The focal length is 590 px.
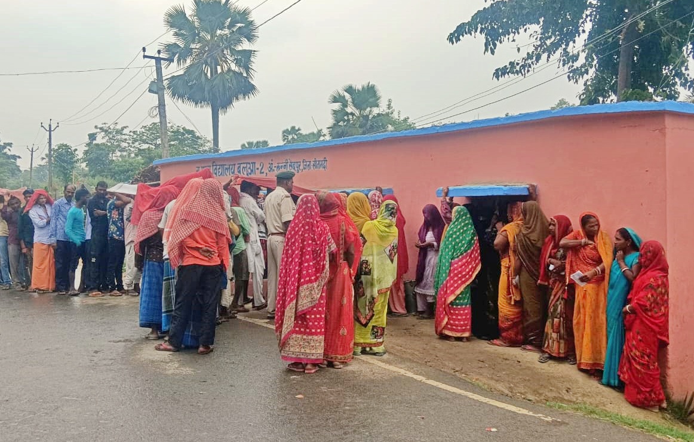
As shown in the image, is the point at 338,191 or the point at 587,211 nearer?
the point at 587,211

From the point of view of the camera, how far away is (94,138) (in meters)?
41.3

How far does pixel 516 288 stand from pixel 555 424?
2.36m

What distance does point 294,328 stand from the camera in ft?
17.0

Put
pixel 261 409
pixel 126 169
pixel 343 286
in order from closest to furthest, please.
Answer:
pixel 261 409, pixel 343 286, pixel 126 169

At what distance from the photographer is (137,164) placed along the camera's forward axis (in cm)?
3225

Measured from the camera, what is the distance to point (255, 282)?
827 cm

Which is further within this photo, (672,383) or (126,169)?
(126,169)

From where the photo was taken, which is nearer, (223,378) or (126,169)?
(223,378)

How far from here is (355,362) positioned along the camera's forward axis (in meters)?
5.62

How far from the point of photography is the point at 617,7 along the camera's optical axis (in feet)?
44.1

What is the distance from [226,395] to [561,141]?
4363 millimetres

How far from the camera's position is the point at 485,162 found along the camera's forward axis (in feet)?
24.3

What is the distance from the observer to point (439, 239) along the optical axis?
7987mm

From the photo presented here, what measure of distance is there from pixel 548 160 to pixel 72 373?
5.22 meters

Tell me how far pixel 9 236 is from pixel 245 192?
5.20 metres

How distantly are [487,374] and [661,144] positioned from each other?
2.72 m

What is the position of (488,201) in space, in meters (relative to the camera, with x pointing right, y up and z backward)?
(1.80, 0.25, -7.55)

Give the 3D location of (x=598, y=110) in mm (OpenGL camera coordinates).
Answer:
(2540, 1112, -5965)

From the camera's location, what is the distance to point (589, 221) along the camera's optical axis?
19.1ft

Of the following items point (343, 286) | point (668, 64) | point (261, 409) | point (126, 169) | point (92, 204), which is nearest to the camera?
point (261, 409)

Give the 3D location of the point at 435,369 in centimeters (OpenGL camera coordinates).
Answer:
(83, -139, -556)

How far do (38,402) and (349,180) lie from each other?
6223mm
